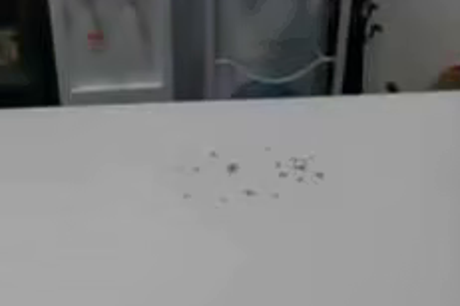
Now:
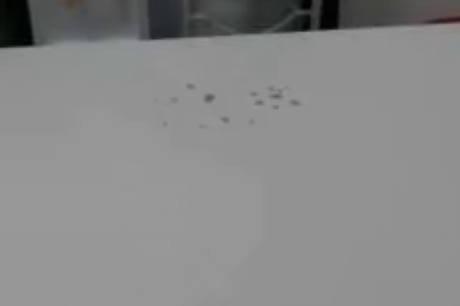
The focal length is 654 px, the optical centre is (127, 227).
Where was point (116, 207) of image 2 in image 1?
[137, 287]
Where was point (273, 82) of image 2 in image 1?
[297, 151]
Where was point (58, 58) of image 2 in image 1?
[85, 120]
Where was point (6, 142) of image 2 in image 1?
[29, 210]
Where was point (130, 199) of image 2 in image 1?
[152, 279]
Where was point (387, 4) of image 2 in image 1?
[412, 50]
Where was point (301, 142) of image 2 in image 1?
[327, 218]
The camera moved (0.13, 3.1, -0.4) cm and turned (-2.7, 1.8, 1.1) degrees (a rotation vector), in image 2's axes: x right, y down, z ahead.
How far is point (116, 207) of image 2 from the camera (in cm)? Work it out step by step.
In image 1: (137, 287)
Lens distortion: small
Corrected for the turn = (137, 287) rotated by (2.7, -1.8, -1.1) degrees = (117, 256)
Parallax in y = 256 - 207 = 49 px
Pixels from centre = 256 - 227 = 29 px
Depth = (focal length * move down - pixels from centre * move ahead) / parallax = (654 * 3.1 - 29 * (-0.4)) / 49 = (2027.4 - (-11.6)) / 49 = 2039 / 49 = 41.6 cm
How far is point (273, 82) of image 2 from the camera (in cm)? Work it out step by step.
In image 1: (297, 151)
Lens distortion: small
Corrected for the turn = (297, 151) rotated by (2.7, -1.8, -1.1) degrees = (275, 117)
Parallax in y = 117 - 82 = 35 px
Pixels from centre = 117 - 227 = -110 px
Depth = (focal length * move down - pixels from centre * move ahead) / parallax = (654 * 3.1 - (-110) * (-0.4)) / 35 = (2027.4 - 44) / 35 = 1983.4 / 35 = 56.7 cm
